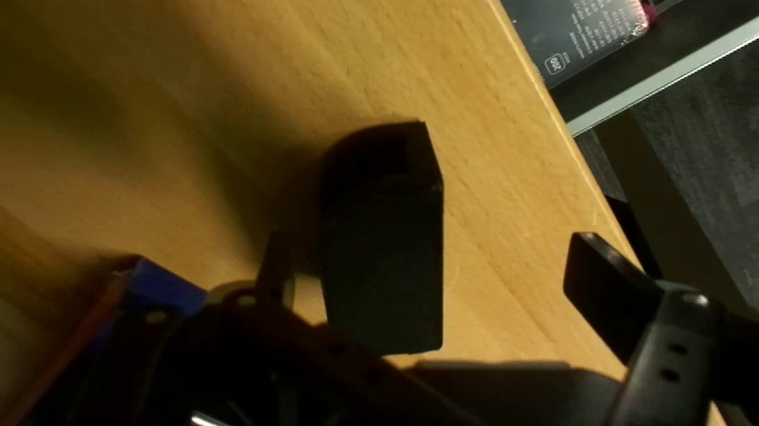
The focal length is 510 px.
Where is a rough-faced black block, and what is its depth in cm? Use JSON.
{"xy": [381, 176], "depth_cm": 17.0}
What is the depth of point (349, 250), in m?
0.180
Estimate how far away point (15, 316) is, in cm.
26.0
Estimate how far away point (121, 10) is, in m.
0.176
